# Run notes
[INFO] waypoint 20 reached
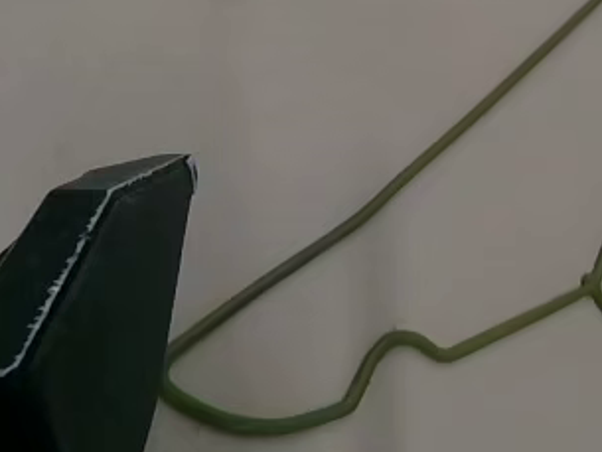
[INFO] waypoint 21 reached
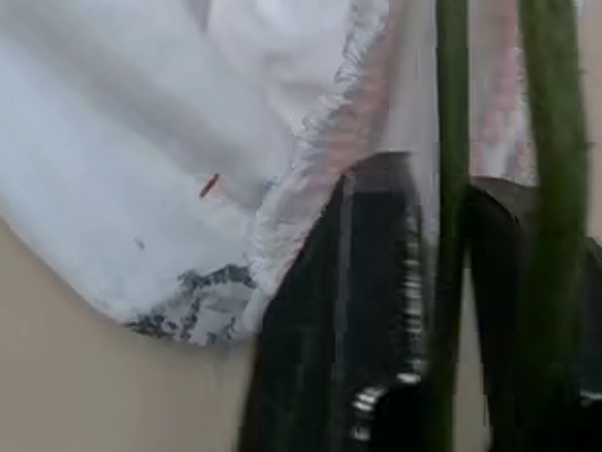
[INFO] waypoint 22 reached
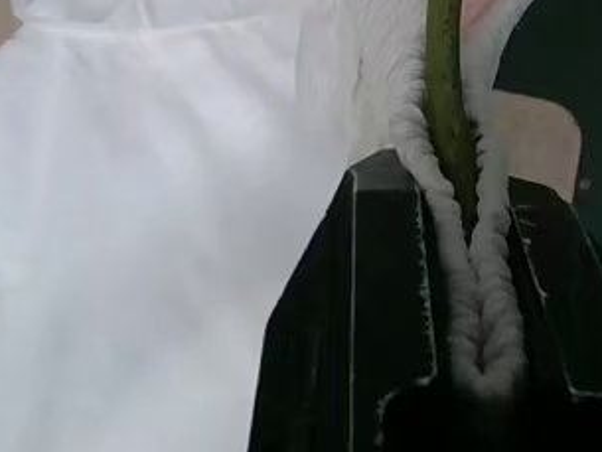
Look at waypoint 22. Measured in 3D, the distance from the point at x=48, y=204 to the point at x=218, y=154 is 2.8 inches.
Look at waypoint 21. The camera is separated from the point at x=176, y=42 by 6.4 inches.
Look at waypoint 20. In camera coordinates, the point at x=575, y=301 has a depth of 11.2 inches.
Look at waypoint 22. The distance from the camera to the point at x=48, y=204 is 12.8 inches.
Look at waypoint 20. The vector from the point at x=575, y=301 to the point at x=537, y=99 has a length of 3.1 inches.
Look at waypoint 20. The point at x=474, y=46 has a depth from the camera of 11.1 inches.
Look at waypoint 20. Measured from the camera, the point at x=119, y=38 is 8.7 inches away.
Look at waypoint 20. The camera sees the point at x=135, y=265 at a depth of 3.2 inches.
